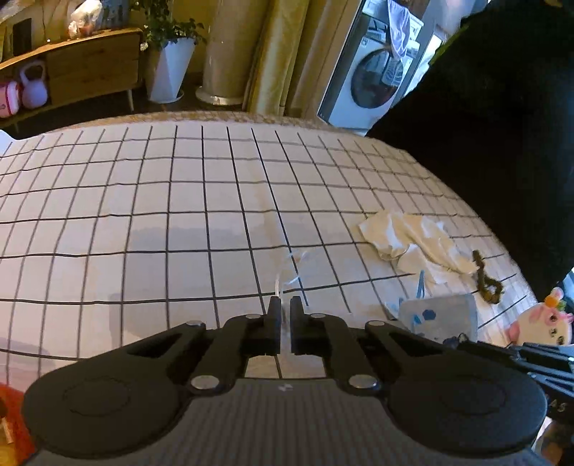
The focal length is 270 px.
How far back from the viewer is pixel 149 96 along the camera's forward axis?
1.261m

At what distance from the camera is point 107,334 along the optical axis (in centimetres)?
16.0

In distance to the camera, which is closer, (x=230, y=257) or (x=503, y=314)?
(x=230, y=257)

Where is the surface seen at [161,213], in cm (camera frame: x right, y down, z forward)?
(-12.2, -2.6, 24.6)

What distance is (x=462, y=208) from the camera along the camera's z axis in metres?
0.432

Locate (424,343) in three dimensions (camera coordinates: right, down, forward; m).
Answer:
(0.046, 0.034, 0.075)

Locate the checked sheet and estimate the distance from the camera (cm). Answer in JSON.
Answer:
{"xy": [179, 222], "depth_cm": 24.5}

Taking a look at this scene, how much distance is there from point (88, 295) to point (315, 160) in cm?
33.1

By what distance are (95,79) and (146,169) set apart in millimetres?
1259

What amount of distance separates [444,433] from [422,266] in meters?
0.274

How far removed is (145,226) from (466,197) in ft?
1.877

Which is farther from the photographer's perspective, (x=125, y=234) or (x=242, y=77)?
(x=242, y=77)

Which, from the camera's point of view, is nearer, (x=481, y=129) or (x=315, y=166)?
(x=315, y=166)

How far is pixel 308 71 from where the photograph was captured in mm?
1256

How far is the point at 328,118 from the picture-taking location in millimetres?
1563

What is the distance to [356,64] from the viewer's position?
1321 mm

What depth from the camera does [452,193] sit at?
459 millimetres

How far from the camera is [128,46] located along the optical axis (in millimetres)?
901
